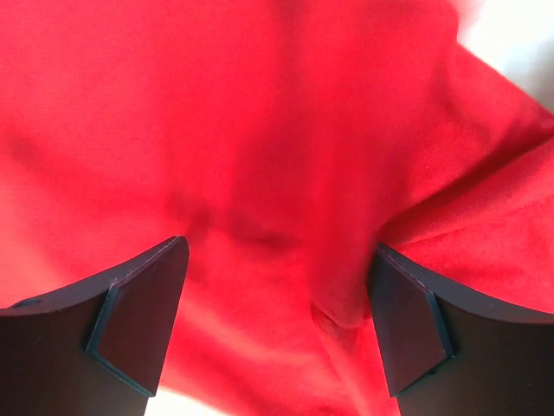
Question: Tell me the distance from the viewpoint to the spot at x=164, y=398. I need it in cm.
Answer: 19.5 centimetres

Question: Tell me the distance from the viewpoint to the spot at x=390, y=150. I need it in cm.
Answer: 12.4 centimetres

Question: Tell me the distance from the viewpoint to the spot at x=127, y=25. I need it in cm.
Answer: 12.6 centimetres

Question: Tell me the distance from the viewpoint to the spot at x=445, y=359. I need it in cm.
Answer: 7.7 centimetres

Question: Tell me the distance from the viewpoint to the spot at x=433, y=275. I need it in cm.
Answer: 10.3 centimetres

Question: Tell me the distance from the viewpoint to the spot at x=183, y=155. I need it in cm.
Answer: 14.0 centimetres

